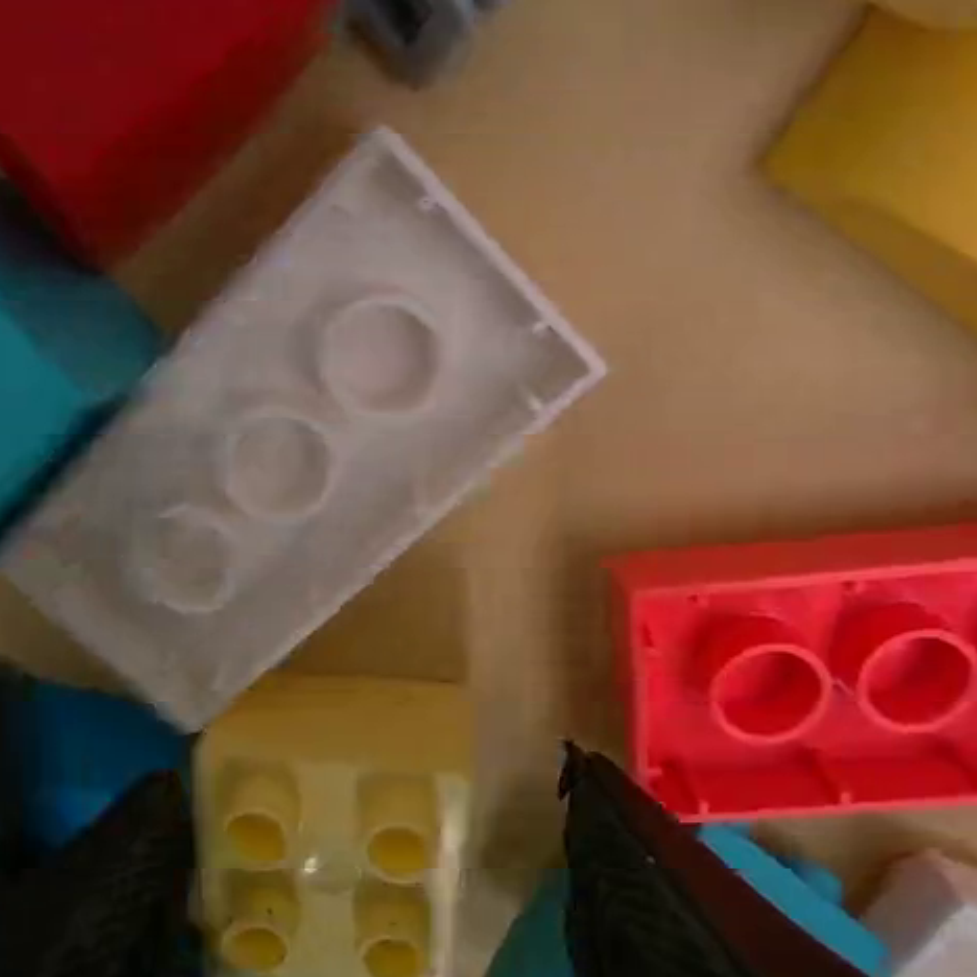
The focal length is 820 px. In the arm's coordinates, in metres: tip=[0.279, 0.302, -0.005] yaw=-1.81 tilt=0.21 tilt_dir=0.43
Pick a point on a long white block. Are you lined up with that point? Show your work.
Long white block: pixel (316, 429)
Going straight down, the gripper lands at: (379, 804)
Error right in the picture ~ -0.007 m
Error up in the picture ~ 0.044 m
Picture right, in the arm's axes = (cos(yaw), sin(yaw)) = (cos(-1.81), sin(-1.81)) = (-0.237, -0.972)
Picture up, in the arm's axes = (-sin(yaw), cos(yaw)) = (0.972, -0.237)
Move = error right * picture right + error up * picture up = -0.007 * (-0.237, -0.972) + 0.044 * (0.972, -0.237) = (0.044, -0.004) m
New position = tip + move = (0.279, 0.302) + (0.044, -0.004) = (0.323, 0.298) m
Distance to move = sqrt(0.044**2 + (-0.004)**2) = 0.044 m
Lined up (within 0.02 m)? 0.044 >= 0.02, so no
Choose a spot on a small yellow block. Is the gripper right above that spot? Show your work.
Small yellow block: pixel (332, 811)
Going straight down, the gripper lands at: (379, 804)
Error right in the picture ~ -0.004 m
Error up in the picture ~ 0.004 m
Picture right, in the arm's axes = (cos(yaw), sin(yaw)) = (cos(-1.81), sin(-1.81)) = (-0.237, -0.972)
Picture up, in the arm's axes = (-sin(yaw), cos(yaw)) = (0.972, -0.237)
Move = error right * picture right + error up * picture up = -0.004 * (-0.237, -0.972) + 0.004 * (0.972, -0.237) = (0.005, 0.003) m
New position = tip + move = (0.279, 0.302) + (0.005, 0.003) = (0.284, 0.305) m
Distance to move = sqrt(0.005**2 + 0.003**2) = 0.006 m
Lined up (within 0.02 m)? 0.006 < 0.02, so yes
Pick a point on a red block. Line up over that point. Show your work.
Red block: pixel (838, 669)
Going straight down, the gripper lands at: (379, 804)
Error right in the picture ~ 0.052 m
Error up in the picture ~ 0.016 m
Picture right, in the arm's axes = (cos(yaw), sin(yaw)) = (cos(-1.81), sin(-1.81)) = (-0.237, -0.972)
Picture up, in the arm's axes = (-sin(yaw), cos(yaw)) = (0.972, -0.237)
Move = error right * picture right + error up * picture up = 0.052 * (-0.237, -0.972) + 0.016 * (0.972, -0.237) = (0.003, -0.054) m
New position = tip + move = (0.279, 0.302) + (0.003, -0.054) = (0.282, 0.248) m
Distance to move = sqrt(0.003**2 + (-0.054)**2) = 0.054 m
Lined up before moving (within 0.02 m)? 0.054 >= 0.02, so no
